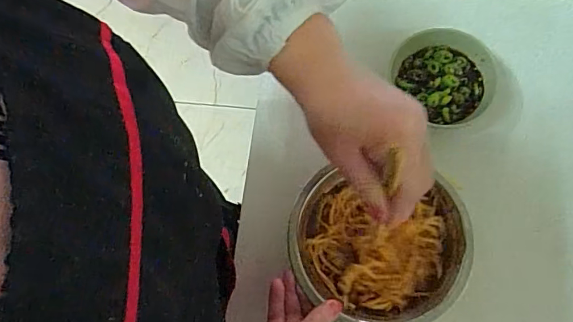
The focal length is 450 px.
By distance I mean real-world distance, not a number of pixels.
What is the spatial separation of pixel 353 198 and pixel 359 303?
10.5 cm

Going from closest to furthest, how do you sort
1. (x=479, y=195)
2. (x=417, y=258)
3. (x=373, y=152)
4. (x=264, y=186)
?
(x=373, y=152), (x=417, y=258), (x=479, y=195), (x=264, y=186)

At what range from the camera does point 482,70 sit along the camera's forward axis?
502mm

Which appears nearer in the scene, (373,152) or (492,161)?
(373,152)

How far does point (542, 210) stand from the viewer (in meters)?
0.488

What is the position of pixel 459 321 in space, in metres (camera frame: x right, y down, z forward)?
(0.177, 0.165, 0.458)

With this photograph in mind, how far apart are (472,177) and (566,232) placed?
0.369ft

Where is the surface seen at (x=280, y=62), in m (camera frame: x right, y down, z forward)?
(-0.004, -0.065, 0.301)

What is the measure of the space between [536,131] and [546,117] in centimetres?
2.1

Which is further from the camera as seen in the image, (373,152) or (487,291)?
(487,291)

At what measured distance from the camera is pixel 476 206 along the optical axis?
0.490 meters

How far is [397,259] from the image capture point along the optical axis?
435 millimetres

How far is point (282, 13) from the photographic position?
0.291 meters

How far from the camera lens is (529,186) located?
0.497 metres

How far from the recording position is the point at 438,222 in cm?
45.0

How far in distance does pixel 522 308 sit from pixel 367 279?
168mm

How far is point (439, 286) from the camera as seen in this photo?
1.427 ft

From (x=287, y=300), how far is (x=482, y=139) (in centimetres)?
28.1

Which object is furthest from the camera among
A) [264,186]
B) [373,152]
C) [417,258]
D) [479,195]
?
[264,186]

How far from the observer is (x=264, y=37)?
0.979 feet

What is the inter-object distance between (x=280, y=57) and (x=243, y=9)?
39mm

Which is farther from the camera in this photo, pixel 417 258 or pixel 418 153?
pixel 417 258

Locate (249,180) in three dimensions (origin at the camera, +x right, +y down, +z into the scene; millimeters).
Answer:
(-45, 24, 561)
